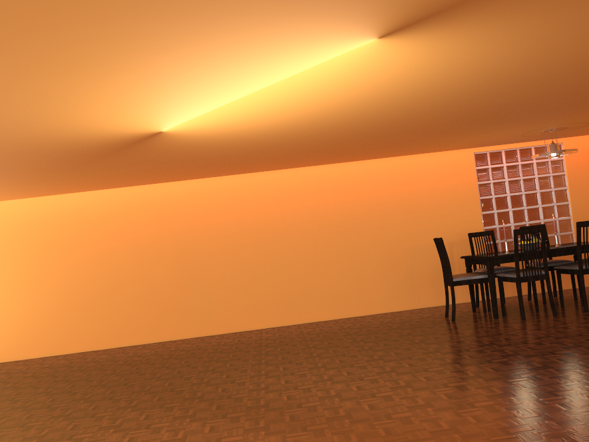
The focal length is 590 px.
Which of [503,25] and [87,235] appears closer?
[503,25]

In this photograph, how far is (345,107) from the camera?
12.2ft

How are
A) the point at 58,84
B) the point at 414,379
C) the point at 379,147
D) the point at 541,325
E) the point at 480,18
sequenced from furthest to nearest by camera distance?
the point at 379,147 → the point at 541,325 → the point at 414,379 → the point at 58,84 → the point at 480,18

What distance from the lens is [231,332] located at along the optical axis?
6.64m

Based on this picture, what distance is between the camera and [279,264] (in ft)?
22.0

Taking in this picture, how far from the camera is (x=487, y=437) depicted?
8.03 feet

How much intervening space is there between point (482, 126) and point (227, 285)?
3.23 metres

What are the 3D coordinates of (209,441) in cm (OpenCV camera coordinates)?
(-41, 107, 285)

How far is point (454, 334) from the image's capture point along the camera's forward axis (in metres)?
4.87

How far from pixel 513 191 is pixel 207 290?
3.73 metres

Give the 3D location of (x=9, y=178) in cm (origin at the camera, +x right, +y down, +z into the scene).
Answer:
(-231, -35, 483)

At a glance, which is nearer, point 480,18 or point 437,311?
point 480,18

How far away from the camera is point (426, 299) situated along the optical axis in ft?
22.2

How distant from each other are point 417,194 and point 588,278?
88.7 inches

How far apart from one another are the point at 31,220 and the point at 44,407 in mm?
3113

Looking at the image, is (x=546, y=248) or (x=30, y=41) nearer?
(x=30, y=41)

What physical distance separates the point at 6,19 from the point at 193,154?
2.84 meters

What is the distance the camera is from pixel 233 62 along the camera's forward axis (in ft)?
8.48

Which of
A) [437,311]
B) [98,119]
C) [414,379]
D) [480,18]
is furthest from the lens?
[437,311]

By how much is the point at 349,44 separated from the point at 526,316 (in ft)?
12.2

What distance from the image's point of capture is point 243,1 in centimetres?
197

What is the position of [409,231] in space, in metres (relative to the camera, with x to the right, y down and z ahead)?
(1.33, 0.13, 6.79)

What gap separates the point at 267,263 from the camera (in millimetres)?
6690
